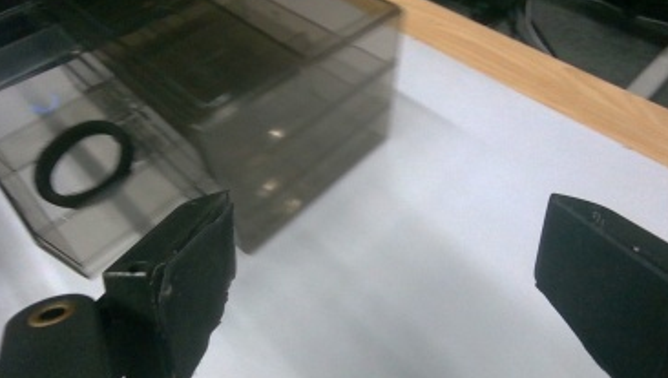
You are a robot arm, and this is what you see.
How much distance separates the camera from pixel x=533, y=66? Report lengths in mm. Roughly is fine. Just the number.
378
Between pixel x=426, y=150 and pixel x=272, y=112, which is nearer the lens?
pixel x=272, y=112
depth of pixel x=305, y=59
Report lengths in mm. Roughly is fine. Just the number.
186
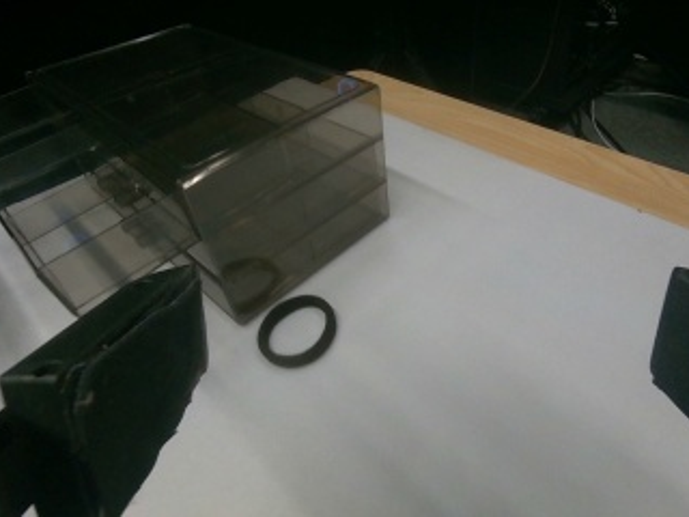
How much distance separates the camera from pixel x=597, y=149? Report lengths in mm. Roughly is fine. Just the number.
409
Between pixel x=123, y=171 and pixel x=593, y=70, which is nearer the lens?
pixel x=123, y=171
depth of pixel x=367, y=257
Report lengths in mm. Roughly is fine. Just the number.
320
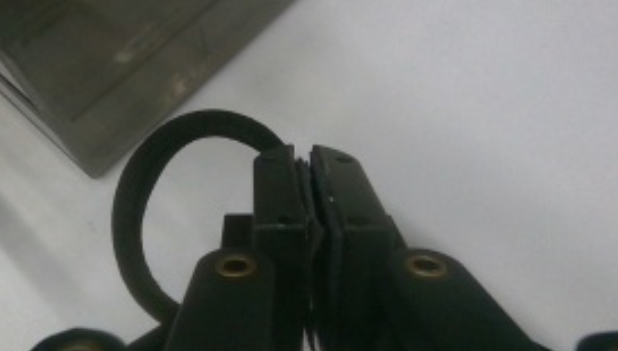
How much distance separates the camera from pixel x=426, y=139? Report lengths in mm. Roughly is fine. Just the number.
185
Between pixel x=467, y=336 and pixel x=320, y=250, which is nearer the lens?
pixel x=467, y=336
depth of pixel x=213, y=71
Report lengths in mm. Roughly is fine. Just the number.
193
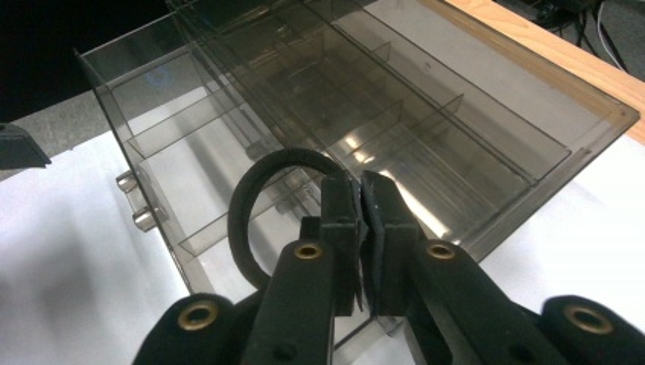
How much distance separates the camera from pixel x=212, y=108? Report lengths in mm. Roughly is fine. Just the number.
295
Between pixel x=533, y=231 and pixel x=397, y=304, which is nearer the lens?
pixel x=397, y=304
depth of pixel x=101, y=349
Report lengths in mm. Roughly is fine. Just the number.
201
